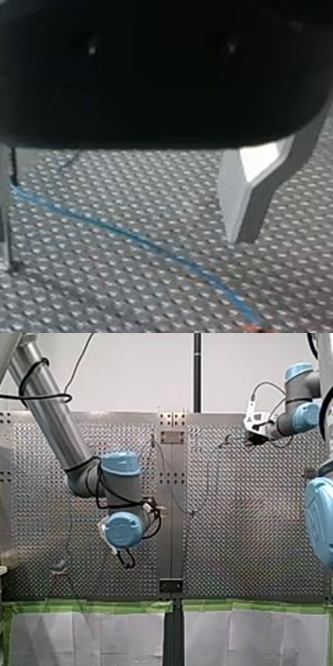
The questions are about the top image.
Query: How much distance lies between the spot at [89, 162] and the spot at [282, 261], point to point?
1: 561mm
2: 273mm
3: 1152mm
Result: 2
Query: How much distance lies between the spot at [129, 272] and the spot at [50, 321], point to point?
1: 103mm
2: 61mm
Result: 1
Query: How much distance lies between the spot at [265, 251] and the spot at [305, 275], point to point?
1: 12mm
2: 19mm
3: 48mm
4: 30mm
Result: 3
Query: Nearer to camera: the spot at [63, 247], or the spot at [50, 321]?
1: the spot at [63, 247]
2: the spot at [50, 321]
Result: 2
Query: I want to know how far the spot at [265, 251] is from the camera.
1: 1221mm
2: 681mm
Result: 2
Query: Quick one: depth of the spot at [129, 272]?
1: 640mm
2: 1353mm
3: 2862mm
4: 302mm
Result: 1
